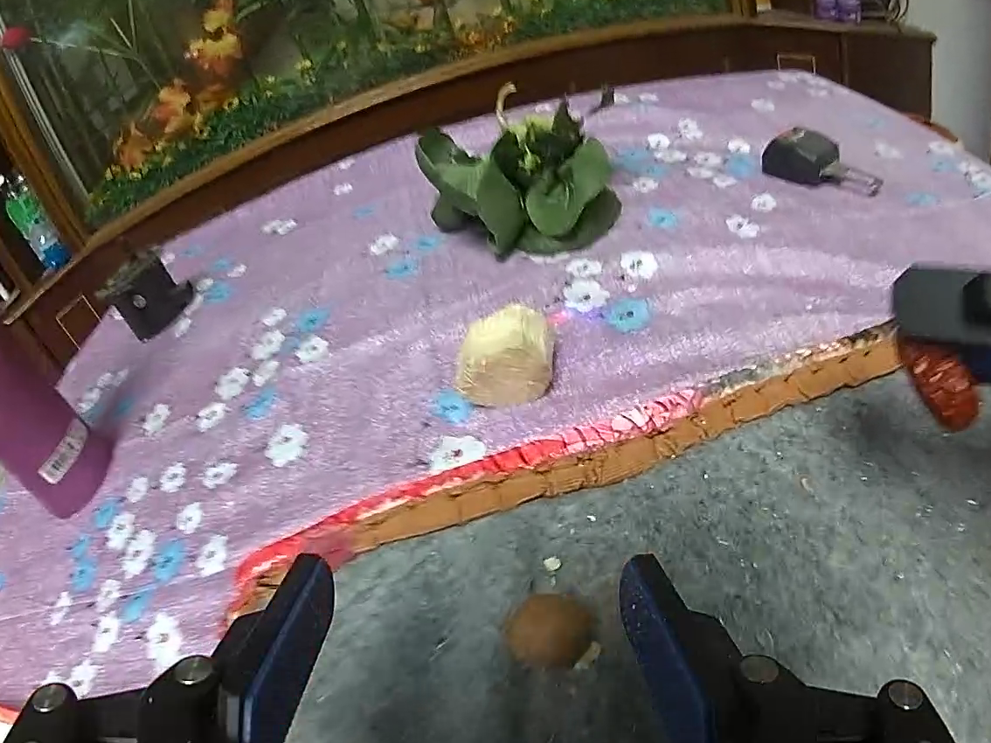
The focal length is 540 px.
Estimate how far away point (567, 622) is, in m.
0.14
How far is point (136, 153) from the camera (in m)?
1.00
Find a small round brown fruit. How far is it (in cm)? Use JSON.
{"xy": [547, 642], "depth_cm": 13.7}
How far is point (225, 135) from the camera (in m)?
1.02
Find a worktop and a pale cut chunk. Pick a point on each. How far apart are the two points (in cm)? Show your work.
Worktop: pixel (702, 266), depth ≈ 25.3 cm
Pale cut chunk: pixel (505, 364), depth ≈ 21.2 cm
Offset across the image ≈ 11.9 cm
Depth offset = 25.3 − 21.2 = 4.1 cm
Distance = √(offset across the image² + depth offset²) = √(11.9² + 4.1²) = 12.6 cm
